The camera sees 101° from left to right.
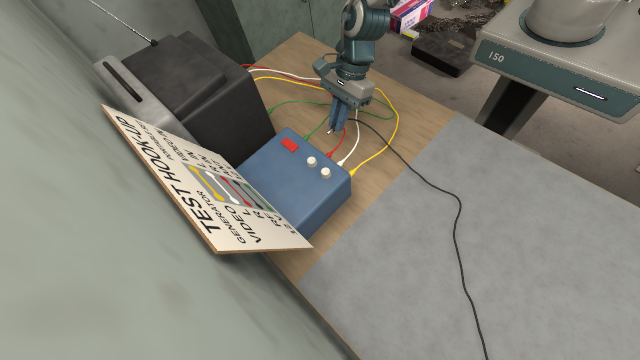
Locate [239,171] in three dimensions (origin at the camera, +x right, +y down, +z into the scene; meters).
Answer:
(-0.171, -0.018, 0.565)

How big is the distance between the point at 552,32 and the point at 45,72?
0.852 meters

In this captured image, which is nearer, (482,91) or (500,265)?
(500,265)

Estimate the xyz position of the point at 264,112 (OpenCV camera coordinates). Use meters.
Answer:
(-0.133, -0.161, 0.638)

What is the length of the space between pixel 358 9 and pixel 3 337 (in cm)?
51.9

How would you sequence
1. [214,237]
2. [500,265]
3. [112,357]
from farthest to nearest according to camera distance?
[500,265] → [214,237] → [112,357]

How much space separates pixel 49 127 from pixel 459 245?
1.983ft

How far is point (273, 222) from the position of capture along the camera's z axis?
1.425 feet

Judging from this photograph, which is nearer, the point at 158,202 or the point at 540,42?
the point at 158,202

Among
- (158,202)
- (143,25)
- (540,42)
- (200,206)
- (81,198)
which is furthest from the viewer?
(143,25)

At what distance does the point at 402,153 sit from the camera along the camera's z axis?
65.3cm

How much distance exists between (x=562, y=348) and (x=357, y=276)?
1.143 feet

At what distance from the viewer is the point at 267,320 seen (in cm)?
23.6

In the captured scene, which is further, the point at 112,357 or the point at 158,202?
the point at 158,202

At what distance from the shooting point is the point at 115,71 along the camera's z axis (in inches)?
19.36

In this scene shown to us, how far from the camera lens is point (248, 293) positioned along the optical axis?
10.05 inches

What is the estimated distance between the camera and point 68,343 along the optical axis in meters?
0.066

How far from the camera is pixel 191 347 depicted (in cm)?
10.8

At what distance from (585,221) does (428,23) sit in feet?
6.708

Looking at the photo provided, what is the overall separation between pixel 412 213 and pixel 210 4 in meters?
1.417

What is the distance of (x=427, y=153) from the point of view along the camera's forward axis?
644 mm

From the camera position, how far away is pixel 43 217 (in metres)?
0.096

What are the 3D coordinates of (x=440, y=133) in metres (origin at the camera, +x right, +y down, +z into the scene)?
(0.301, -0.116, 0.667)
